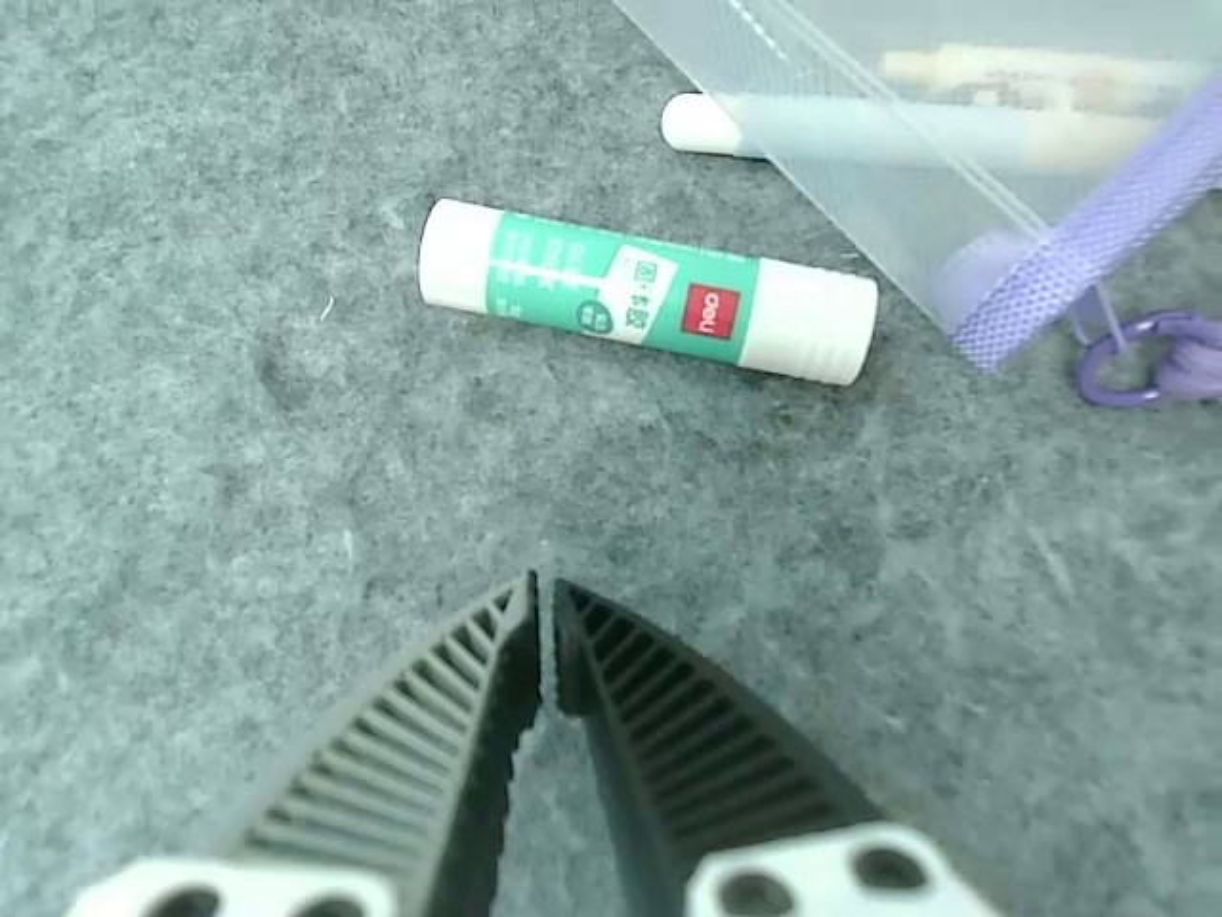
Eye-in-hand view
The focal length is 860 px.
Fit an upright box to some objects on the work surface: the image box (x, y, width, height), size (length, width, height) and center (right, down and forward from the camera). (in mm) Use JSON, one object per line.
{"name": "green white glue stick", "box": [418, 199, 460, 187], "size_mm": [79, 18, 20], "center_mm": [6, -28, 158]}

